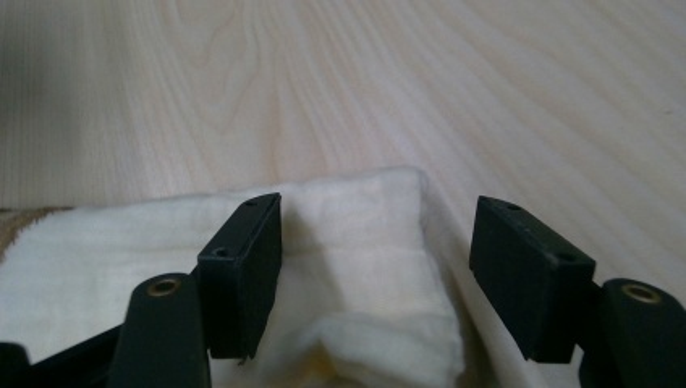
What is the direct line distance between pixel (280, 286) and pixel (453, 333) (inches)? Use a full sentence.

The straight-line distance between pixel (280, 286) and pixel (453, 333) is 1.8 in.

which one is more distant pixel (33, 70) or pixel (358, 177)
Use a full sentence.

Checking pixel (33, 70) against pixel (358, 177), the farther from the camera turns out to be pixel (33, 70).

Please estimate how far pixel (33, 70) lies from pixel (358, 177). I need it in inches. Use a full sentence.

The straight-line distance between pixel (33, 70) and pixel (358, 177) is 6.5 in.

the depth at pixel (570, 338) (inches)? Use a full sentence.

The estimated depth of pixel (570, 338) from the camera is 2.6 in.

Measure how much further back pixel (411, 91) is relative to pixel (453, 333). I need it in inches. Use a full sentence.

The range offset of pixel (411, 91) beyond pixel (453, 333) is 2.2 in.

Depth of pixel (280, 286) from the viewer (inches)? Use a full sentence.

Pixel (280, 286) lies at roughly 3.7 in from the camera.

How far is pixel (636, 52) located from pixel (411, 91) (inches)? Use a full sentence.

The real-world distance between pixel (636, 52) and pixel (411, 91) is approximately 3.6 in.

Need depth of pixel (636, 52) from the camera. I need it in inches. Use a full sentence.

The estimated depth of pixel (636, 52) from the camera is 5.5 in.

